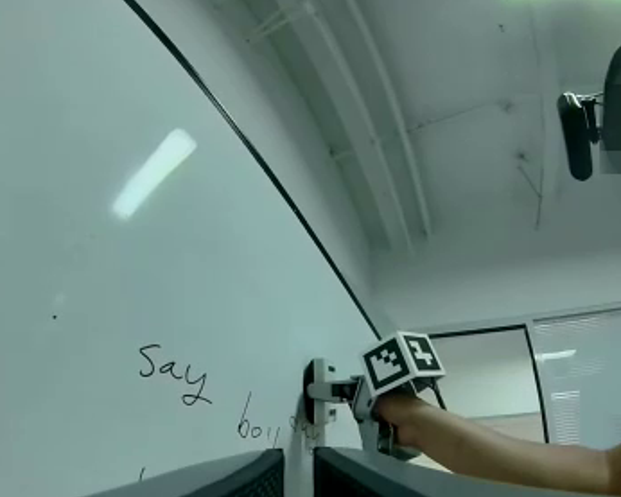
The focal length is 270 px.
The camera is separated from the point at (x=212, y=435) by 9 in.
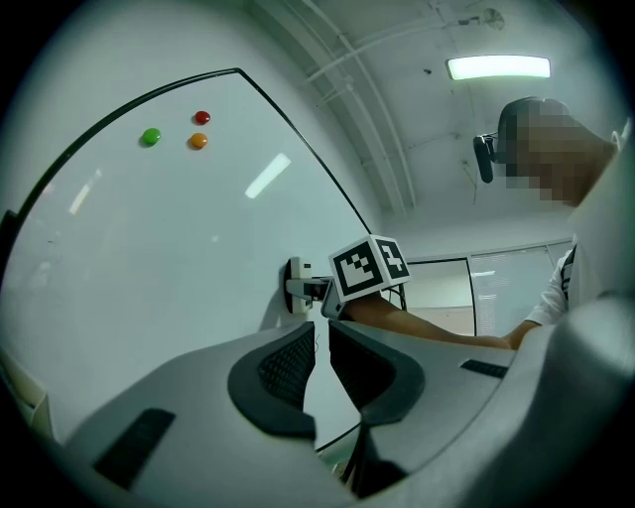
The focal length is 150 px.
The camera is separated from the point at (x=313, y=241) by 15 in.
